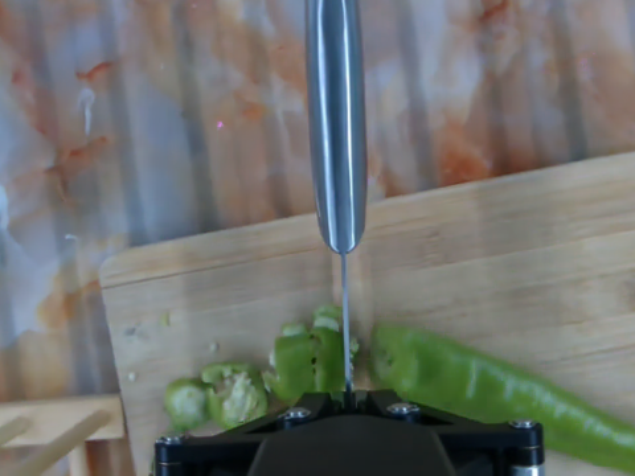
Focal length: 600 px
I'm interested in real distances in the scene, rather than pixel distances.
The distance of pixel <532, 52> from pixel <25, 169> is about 11 inches.
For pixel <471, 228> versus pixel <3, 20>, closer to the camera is pixel <471, 228>.
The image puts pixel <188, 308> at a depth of 12 inches.
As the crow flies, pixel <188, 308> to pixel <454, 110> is 7 inches.
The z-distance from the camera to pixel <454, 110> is 12 inches.
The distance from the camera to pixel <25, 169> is 13 inches.
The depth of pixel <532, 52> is 12 inches.
